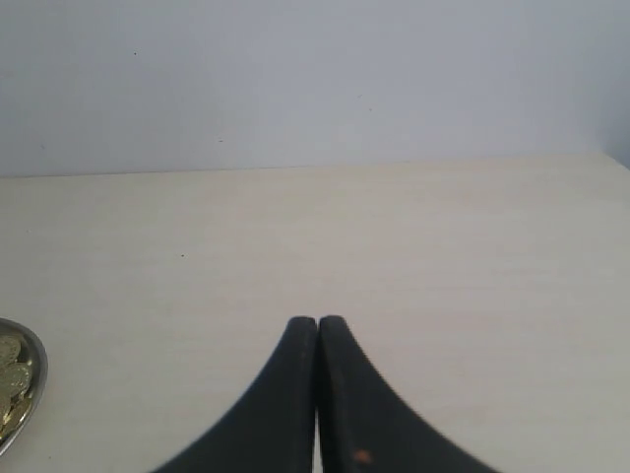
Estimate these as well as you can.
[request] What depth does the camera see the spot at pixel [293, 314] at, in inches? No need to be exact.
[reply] 16
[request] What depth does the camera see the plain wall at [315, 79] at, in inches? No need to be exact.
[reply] 25
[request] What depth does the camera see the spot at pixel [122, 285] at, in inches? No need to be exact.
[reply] 18
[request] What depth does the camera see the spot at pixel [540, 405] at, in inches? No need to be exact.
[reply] 13
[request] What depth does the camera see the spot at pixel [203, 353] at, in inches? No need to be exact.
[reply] 15
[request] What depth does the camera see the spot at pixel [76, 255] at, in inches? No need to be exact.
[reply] 20
